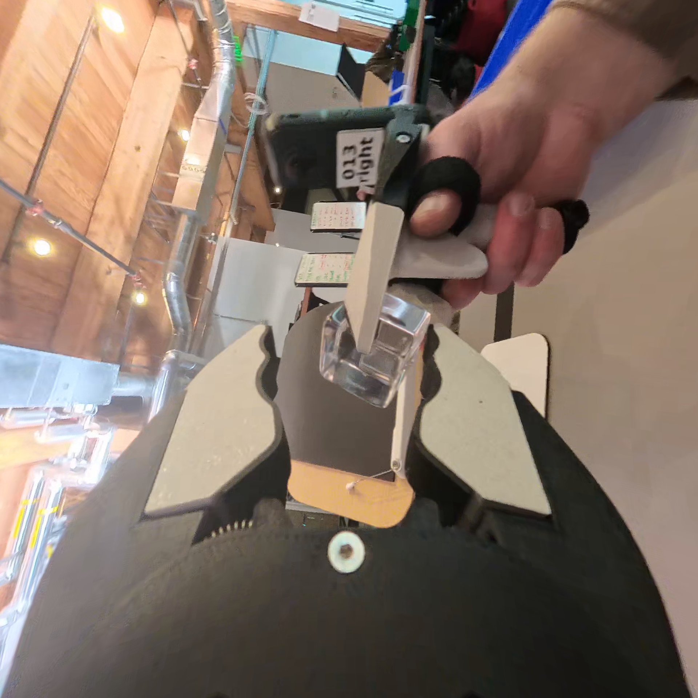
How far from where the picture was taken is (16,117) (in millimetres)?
2085

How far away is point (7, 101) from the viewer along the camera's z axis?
1.70 metres

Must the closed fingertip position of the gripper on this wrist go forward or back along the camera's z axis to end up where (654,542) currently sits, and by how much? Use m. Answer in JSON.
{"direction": "forward", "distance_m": 0.094}

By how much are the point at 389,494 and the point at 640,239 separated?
38.1 cm

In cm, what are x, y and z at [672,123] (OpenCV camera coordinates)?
(30.0, -20.9, 27.2)

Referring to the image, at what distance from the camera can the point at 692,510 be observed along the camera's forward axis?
0.22m

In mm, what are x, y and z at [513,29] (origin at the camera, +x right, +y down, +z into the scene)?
(235, -456, 419)

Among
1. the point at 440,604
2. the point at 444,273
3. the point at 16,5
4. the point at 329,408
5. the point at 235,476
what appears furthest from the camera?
the point at 16,5

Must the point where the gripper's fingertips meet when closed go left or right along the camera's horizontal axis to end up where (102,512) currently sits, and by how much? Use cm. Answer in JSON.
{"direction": "left", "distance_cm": 4.9}

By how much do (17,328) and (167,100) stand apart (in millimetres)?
2662

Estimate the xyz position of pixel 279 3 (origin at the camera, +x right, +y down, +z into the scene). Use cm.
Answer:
(-78.8, -390.9, 331.3)

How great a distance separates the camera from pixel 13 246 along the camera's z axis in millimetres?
2172

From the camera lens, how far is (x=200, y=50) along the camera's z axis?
3679 mm

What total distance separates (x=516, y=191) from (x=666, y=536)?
0.29 metres

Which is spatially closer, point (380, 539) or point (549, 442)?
point (380, 539)

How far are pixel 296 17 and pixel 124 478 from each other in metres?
5.01

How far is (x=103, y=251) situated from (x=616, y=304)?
9.891ft

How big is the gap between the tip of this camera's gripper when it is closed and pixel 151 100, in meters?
4.41

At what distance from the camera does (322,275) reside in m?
1.60

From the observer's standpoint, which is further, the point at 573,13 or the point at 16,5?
the point at 16,5

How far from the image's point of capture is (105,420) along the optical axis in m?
2.63

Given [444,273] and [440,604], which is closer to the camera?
[440,604]

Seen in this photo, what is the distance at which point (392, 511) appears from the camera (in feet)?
1.19

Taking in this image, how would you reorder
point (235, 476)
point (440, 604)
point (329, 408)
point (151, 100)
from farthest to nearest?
point (151, 100) → point (329, 408) → point (235, 476) → point (440, 604)

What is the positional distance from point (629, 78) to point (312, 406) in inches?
18.71

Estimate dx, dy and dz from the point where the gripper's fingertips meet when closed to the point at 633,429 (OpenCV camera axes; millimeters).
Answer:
(256, 83, 121)

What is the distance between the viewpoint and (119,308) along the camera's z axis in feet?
10.95
